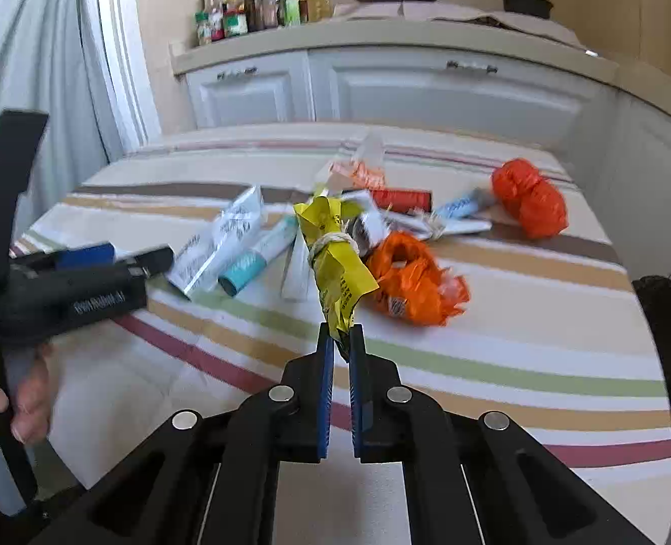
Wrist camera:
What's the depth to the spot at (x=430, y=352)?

0.154 meters

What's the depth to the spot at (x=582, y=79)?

0.456 meters

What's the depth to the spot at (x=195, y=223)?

0.266 meters

